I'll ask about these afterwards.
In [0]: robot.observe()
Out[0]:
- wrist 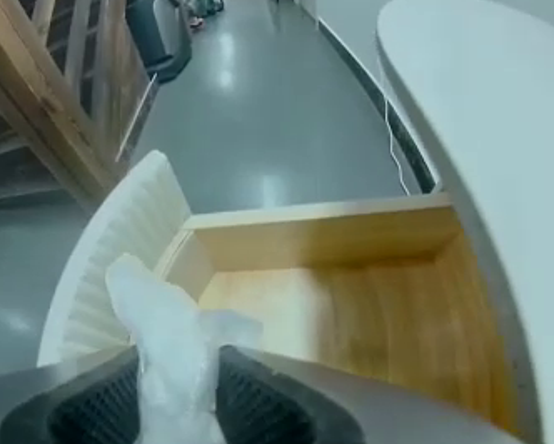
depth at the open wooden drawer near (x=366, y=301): 262 millimeters
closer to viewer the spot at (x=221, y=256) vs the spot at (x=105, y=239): The spot at (x=105, y=239)
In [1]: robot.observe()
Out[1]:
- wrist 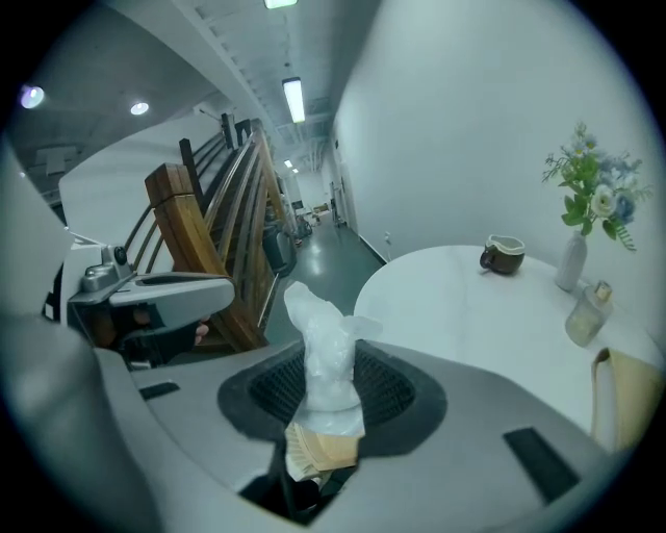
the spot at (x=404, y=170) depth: 893 millimeters
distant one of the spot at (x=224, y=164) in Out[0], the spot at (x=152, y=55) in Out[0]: The spot at (x=152, y=55) in Out[0]
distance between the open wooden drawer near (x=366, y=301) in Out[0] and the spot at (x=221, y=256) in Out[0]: 155 millimeters
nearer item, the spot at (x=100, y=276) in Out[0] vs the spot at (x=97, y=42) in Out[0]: The spot at (x=100, y=276) in Out[0]
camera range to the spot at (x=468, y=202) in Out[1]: 510 millimeters
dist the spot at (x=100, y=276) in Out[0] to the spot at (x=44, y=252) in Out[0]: 1192 millimeters
